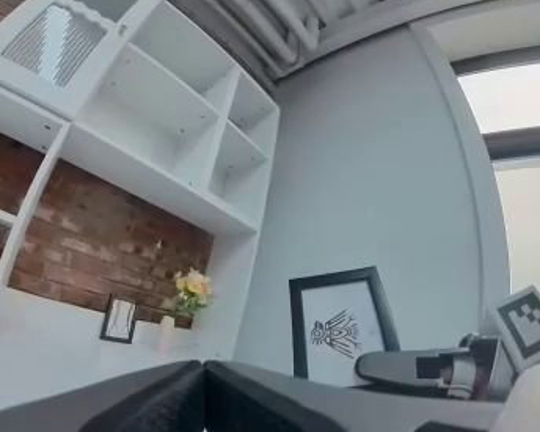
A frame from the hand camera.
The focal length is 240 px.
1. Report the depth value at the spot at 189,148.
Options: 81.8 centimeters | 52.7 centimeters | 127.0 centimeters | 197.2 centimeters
81.8 centimeters
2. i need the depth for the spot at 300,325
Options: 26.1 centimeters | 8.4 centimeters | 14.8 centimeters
26.1 centimeters
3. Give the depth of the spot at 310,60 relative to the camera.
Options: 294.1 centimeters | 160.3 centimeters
160.3 centimeters
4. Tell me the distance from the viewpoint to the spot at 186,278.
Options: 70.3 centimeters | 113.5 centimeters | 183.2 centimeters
70.3 centimeters
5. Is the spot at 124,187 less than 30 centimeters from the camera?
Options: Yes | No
No
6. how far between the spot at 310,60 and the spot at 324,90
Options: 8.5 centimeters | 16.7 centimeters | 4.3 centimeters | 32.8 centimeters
32.8 centimeters
